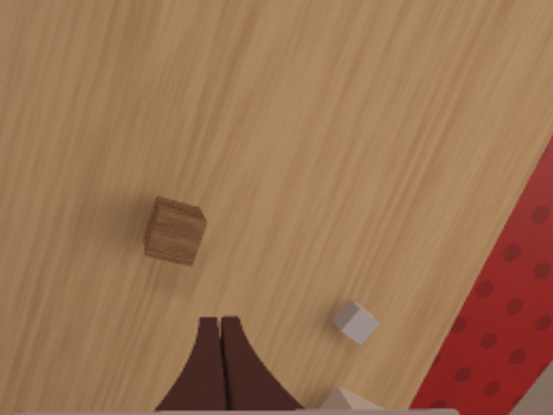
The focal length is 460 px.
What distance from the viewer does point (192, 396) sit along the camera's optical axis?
0.123m

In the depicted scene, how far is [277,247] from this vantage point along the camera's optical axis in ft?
1.159

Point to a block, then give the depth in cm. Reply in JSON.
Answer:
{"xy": [356, 322], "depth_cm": 37.5}

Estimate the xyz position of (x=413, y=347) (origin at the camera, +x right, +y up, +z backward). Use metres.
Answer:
(0.111, -0.118, -0.421)

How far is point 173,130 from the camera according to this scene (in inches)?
11.89

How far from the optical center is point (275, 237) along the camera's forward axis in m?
0.350

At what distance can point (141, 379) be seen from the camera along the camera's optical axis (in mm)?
353

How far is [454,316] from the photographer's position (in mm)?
423

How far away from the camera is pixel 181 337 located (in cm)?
35.2

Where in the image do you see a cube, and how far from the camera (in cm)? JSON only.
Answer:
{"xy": [175, 230], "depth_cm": 29.0}

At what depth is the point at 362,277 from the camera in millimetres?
384
